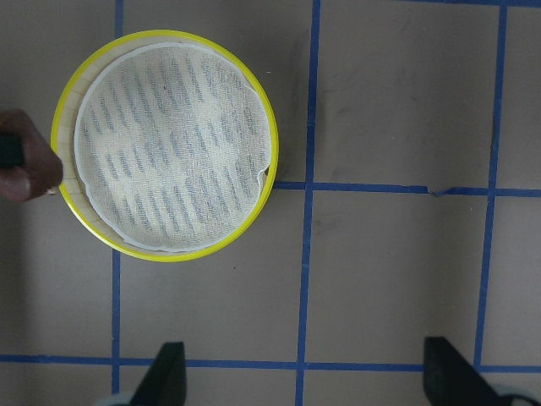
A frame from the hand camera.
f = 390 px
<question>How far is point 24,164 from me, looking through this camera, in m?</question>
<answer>It's 0.276 m away.</answer>
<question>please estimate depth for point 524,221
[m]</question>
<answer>Looks like 0.509 m.</answer>
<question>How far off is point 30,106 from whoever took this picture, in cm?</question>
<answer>Depth: 48.8 cm.</answer>
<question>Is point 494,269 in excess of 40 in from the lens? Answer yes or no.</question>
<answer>No.</answer>
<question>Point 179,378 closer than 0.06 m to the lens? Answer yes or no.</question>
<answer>No.</answer>
